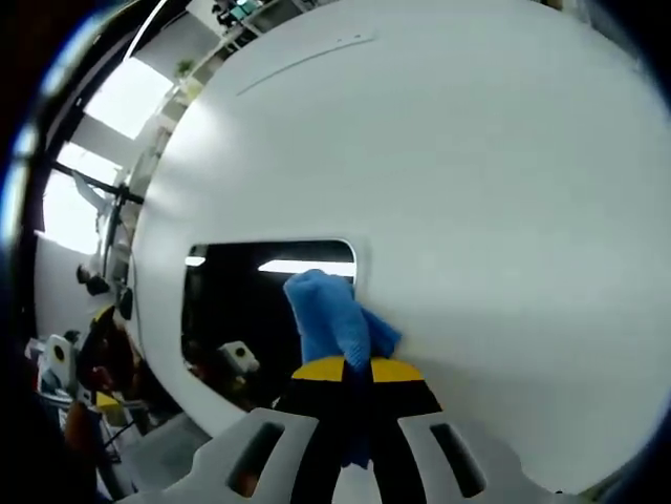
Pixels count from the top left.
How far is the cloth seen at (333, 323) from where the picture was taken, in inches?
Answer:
4.5 in
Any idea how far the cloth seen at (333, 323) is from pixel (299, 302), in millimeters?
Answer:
23 mm
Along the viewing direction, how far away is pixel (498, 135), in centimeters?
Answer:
12.4 cm
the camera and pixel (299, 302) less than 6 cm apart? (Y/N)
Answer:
N
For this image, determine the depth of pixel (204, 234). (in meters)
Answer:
0.235 m
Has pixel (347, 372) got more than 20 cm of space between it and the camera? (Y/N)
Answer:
N
